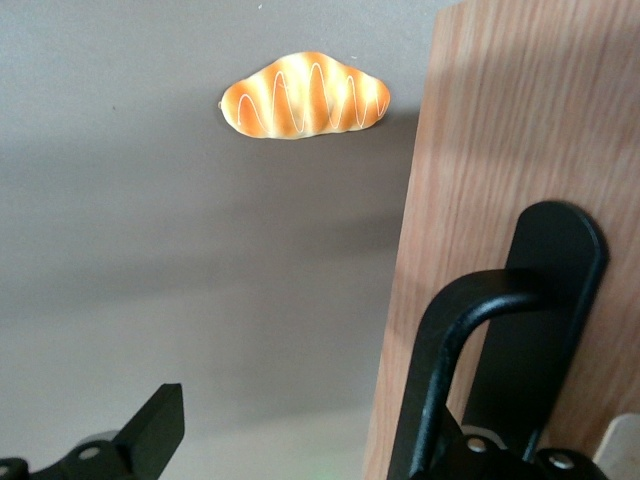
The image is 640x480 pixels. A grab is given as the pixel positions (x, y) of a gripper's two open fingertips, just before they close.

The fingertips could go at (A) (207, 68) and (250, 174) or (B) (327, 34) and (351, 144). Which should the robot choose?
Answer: B

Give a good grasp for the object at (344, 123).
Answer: [[300, 37], [311, 147]]

